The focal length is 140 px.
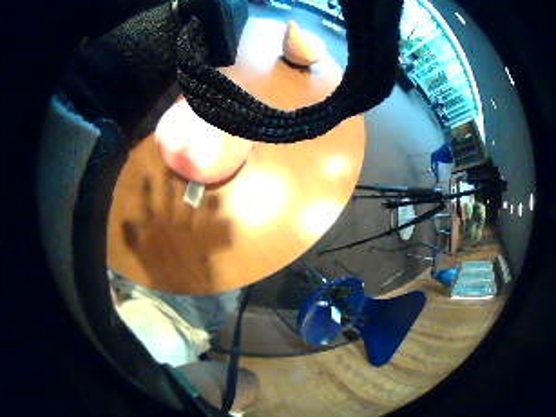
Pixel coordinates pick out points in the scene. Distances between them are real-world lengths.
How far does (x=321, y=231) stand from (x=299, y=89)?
0.360 meters

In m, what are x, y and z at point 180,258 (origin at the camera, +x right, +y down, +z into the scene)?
(-0.165, 0.085, 0.193)

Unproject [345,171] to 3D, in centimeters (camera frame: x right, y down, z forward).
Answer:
(16.5, -9.0, 30.7)

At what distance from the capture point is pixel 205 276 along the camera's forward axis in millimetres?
202

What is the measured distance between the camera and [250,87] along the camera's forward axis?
239 mm

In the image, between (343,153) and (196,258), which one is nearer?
(196,258)

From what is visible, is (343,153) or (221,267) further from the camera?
(343,153)

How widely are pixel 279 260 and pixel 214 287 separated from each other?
126 millimetres

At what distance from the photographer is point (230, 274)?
21.4 centimetres

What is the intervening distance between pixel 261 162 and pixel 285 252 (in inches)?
6.75

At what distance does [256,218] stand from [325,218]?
143mm

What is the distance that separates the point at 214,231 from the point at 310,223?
0.176m

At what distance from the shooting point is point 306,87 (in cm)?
28.8

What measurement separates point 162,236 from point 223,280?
0.423 feet

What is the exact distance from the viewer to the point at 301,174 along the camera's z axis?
0.265 meters

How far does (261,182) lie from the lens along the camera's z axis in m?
0.240

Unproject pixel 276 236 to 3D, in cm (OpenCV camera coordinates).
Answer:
(-0.3, 5.0, 24.1)

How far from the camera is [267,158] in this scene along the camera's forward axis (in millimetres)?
245

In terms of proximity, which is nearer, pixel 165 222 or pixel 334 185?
pixel 165 222

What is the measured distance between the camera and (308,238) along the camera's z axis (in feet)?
0.859

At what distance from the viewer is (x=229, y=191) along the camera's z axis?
223 millimetres
